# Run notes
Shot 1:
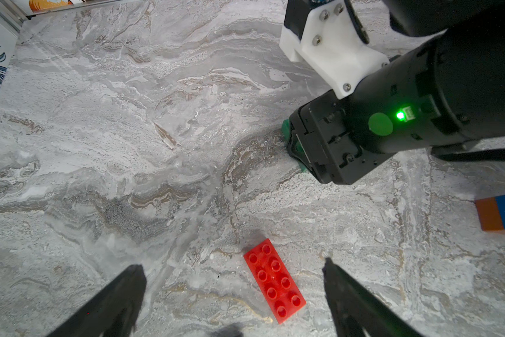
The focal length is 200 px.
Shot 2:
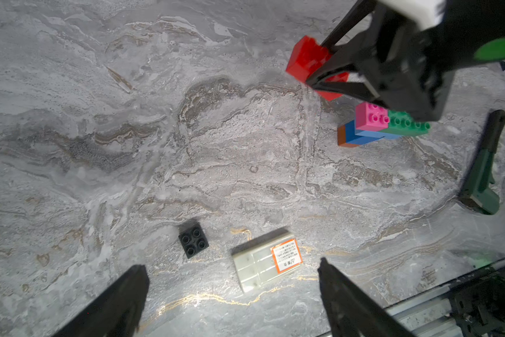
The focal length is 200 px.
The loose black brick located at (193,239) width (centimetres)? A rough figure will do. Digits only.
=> 3
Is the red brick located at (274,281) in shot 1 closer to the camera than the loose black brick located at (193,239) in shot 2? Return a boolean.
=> True
